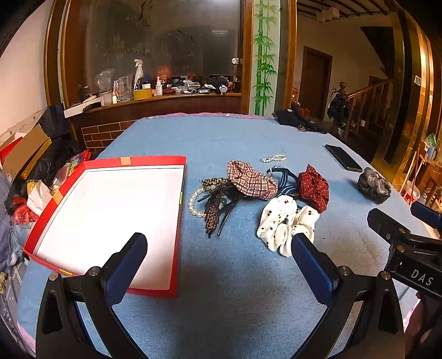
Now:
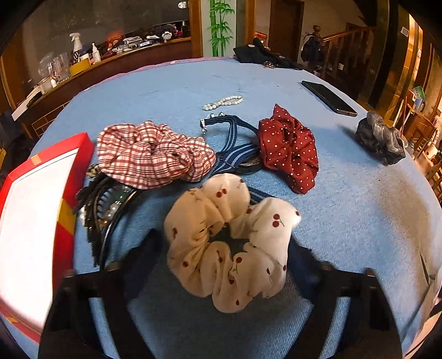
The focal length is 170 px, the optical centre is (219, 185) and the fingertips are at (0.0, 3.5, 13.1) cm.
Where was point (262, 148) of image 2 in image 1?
[301, 187]
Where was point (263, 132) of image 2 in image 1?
[302, 179]
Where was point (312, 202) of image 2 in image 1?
[324, 217]
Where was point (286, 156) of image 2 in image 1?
[312, 192]
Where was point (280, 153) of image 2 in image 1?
[309, 191]
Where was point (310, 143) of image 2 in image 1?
[325, 186]
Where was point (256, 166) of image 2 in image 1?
[296, 196]
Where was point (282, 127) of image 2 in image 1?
[311, 177]
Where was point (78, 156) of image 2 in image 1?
[184, 170]
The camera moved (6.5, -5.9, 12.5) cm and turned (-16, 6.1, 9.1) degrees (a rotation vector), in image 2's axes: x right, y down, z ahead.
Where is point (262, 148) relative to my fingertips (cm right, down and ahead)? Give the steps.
In image 1: (301, 187)
Lens distortion: small
Corrected for the turn = (301, 187) rotated by (16, -6.1, -9.1) degrees = (278, 128)
Shift in y = 128 - 148 = -20 px
Pixels from centre = 128 - 185 = -57 px
Depth = (focal length · move down - pixels from centre · move ahead) / shift = (170 · (-5.9) - (-57) · 12.5) / (-20) = (-1003 - (-712.5)) / (-20) = -290.5 / (-20) = 14.5 cm
Right of the camera = (x - centre x) · depth / focal length = (262 - 219) · 14.5 / 170 = 3.7 cm
Down from the camera = (y - centre y) · depth / focal length = (148 - 185) · 14.5 / 170 = -3.2 cm
From the fingertips = (right, down, depth) - fingertips = (3.7, -3.2, 14.5) - (0.0, 3.5, 13.1) = (3.7, -6.7, 1.4) cm
Is that point where the fingertips would close? no
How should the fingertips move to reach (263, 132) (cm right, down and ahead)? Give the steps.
In image 1: (302, 179)
Lens distortion: too large to triangulate
Estimated depth ≈ 13.7 cm
Right of the camera ≈ 3.7 cm
Down from the camera ≈ -4.4 cm
From the fingertips = (right, down, depth) - fingertips = (3.7, -4.4, 13.7) - (0.0, 3.5, 13.1) = (3.7, -7.9, 0.6) cm
Is that point where the fingertips would close? no
